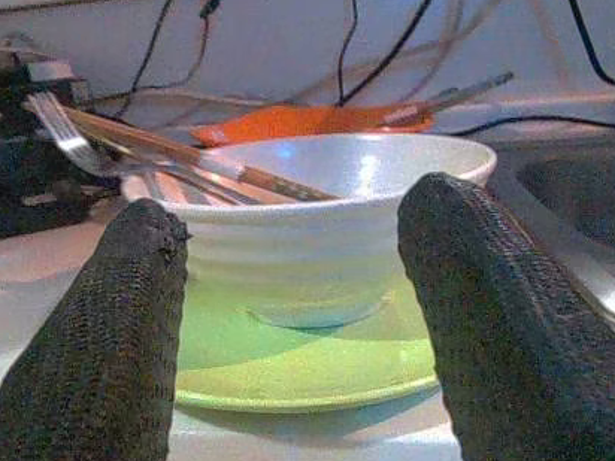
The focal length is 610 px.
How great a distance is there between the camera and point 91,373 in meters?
0.06

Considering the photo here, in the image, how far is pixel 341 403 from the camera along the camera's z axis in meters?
0.20

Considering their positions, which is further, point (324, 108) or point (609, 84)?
point (609, 84)

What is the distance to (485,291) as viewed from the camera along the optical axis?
75 mm

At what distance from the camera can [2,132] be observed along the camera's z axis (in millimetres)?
632

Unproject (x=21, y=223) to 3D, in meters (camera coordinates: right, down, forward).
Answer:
(-0.233, -0.005, 0.471)

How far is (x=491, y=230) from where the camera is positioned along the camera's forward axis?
8.1 cm

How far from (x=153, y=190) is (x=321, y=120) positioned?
1.009 ft

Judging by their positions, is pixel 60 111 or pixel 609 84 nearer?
pixel 60 111

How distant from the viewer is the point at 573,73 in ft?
2.21

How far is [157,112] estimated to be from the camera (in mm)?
728

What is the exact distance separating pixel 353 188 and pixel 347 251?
0.440 ft

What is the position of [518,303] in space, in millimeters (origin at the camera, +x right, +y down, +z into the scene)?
(23, 8, 70)

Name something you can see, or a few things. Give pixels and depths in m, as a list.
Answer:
- white bowl (315, 221): 0.204 m
- green plate (294, 370): 0.238 m

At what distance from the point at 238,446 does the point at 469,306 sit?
0.482 ft

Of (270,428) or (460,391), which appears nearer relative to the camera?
(460,391)

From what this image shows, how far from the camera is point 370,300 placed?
0.853 ft

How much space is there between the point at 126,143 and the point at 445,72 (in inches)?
18.48
